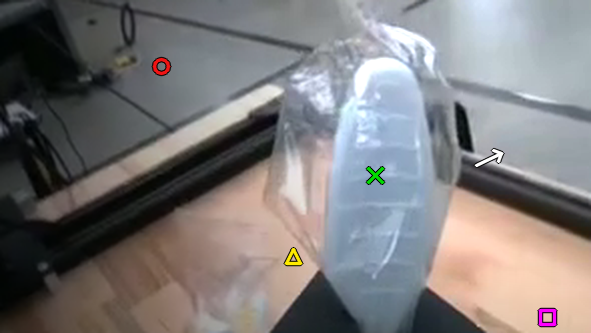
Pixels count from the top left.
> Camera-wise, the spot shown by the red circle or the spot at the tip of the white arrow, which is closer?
Of the spot at the tip of the white arrow and the spot shown by the red circle, the one nearer the lens is the spot at the tip of the white arrow.
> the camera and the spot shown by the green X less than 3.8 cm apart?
no
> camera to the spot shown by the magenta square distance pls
Seen from the camera, the spot shown by the magenta square lies at a depth of 40 cm.
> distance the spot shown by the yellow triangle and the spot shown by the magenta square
Taking depth into account, the spot shown by the yellow triangle and the spot shown by the magenta square are 21 cm apart.
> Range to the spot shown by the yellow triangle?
The camera sees the spot shown by the yellow triangle at a depth of 53 cm.
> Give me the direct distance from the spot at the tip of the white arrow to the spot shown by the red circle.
The spot at the tip of the white arrow and the spot shown by the red circle sit about 252 cm from each other.
